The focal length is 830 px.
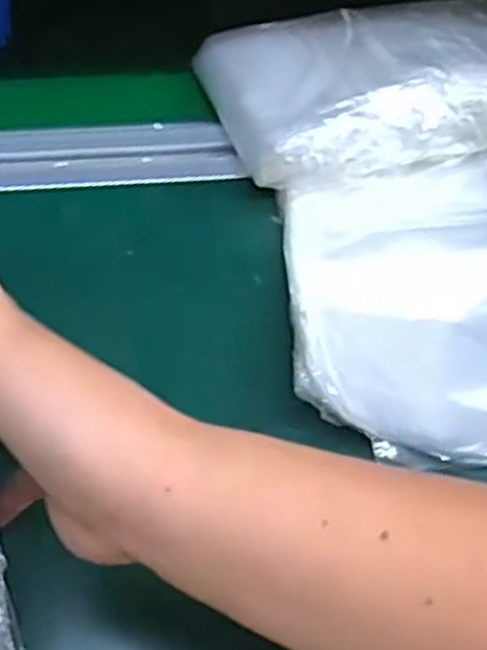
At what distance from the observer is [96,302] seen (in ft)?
1.342

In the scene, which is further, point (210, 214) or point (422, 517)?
point (210, 214)

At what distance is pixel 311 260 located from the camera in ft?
1.370

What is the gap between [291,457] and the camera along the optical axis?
0.245 meters

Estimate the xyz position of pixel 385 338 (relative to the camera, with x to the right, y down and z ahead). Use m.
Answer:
(0.066, 0.006, 0.395)

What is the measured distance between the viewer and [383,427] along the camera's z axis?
369mm

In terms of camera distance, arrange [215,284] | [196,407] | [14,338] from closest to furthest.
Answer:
[14,338]
[196,407]
[215,284]

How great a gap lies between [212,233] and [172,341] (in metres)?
0.067

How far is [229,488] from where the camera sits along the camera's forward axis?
9.02 inches

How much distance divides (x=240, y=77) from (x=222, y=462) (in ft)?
0.929

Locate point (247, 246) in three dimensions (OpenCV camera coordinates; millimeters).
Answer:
(2, -41, 433)

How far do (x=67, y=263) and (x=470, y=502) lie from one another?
245 millimetres

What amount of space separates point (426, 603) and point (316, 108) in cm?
25.6

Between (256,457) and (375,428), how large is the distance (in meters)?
0.140

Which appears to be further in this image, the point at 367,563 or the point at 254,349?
the point at 254,349

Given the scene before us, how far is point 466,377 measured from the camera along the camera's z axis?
400mm

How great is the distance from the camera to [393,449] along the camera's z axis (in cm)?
37.1

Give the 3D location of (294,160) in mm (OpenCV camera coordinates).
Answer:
(25, -81, 414)

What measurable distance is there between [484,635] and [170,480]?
96 mm

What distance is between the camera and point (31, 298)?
40.4 centimetres

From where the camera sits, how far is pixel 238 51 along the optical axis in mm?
470

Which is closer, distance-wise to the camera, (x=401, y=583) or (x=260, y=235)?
(x=401, y=583)

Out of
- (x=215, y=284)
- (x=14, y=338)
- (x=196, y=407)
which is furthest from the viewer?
(x=215, y=284)
